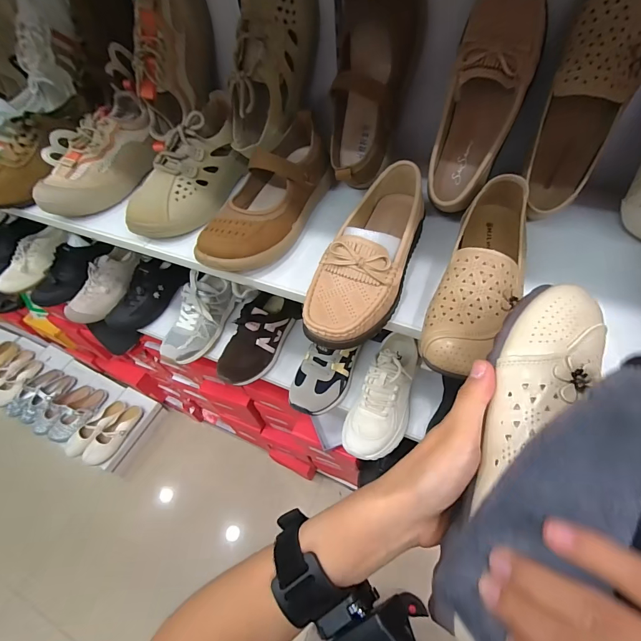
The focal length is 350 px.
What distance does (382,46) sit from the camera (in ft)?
1.332

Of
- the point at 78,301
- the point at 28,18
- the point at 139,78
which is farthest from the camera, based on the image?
the point at 78,301

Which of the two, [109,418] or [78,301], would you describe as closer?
[78,301]

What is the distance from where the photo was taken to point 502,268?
0.321m

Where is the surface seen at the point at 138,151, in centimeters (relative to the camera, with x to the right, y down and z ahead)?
(-28.0, -25.9, 53.4)

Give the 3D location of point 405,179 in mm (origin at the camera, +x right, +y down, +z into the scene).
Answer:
(106, -176, 435)

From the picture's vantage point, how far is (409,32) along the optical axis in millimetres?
400

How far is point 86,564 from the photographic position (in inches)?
52.27

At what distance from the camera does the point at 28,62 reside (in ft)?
1.835

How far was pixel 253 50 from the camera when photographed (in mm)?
430

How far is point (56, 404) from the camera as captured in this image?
132.0 cm

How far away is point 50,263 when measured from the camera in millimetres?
861

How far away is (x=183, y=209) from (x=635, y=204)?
535mm

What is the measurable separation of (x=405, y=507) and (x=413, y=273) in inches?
10.70

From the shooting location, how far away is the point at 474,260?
32.4 centimetres

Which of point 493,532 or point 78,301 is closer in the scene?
point 493,532

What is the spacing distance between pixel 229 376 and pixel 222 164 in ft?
1.223

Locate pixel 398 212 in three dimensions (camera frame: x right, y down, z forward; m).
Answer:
(0.097, -0.134, 0.433)

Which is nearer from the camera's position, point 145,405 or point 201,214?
point 201,214

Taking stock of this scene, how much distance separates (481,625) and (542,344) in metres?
0.150

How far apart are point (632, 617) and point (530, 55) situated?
1.469 feet

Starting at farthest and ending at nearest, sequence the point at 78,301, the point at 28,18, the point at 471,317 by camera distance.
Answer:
the point at 78,301 > the point at 28,18 > the point at 471,317

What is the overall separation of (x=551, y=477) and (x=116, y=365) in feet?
4.925
